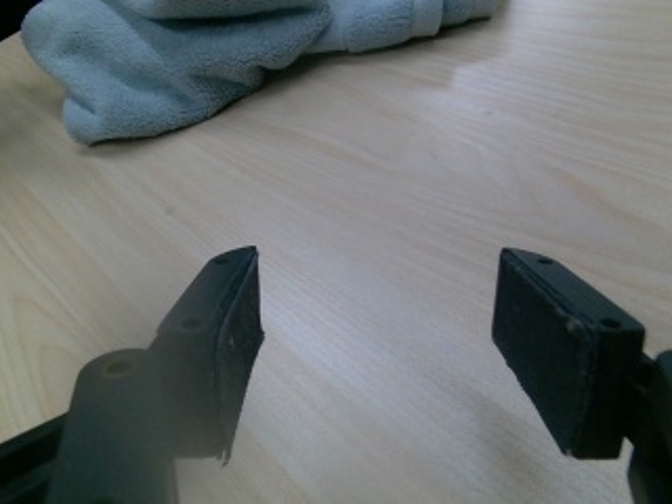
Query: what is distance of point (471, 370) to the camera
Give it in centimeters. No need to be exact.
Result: 15
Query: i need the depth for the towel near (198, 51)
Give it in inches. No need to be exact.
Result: 10
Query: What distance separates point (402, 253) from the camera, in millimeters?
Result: 179
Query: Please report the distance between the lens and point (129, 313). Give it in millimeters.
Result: 196
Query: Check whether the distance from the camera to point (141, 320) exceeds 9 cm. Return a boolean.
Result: true
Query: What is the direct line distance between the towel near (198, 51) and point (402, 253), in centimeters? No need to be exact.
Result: 17
